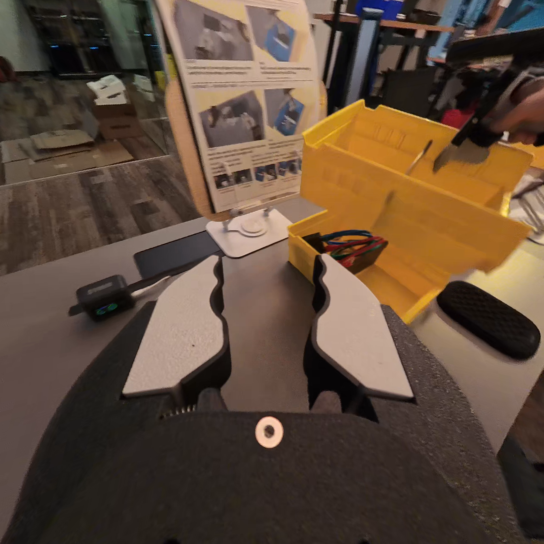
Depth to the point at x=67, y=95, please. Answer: It's about 386.8cm away.
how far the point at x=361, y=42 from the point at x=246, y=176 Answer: The distance is about 82.3cm.
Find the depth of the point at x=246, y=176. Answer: Maybe 45.8cm.
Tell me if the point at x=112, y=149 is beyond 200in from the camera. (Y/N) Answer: N.
